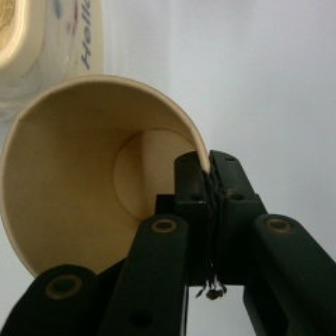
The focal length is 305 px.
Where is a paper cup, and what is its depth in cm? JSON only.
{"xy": [82, 189], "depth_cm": 17.0}
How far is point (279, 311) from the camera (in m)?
0.062
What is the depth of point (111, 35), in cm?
31.4
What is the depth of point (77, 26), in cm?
24.1
